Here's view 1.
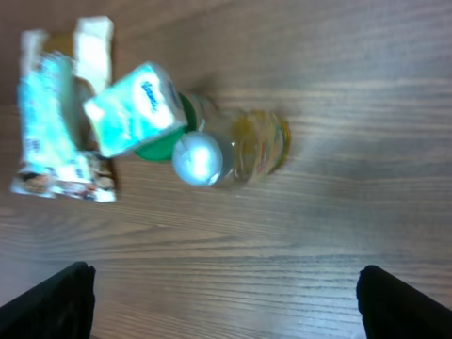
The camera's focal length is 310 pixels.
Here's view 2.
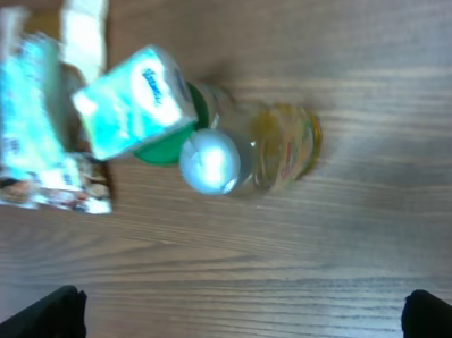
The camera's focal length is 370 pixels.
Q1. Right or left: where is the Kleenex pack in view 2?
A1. Left.

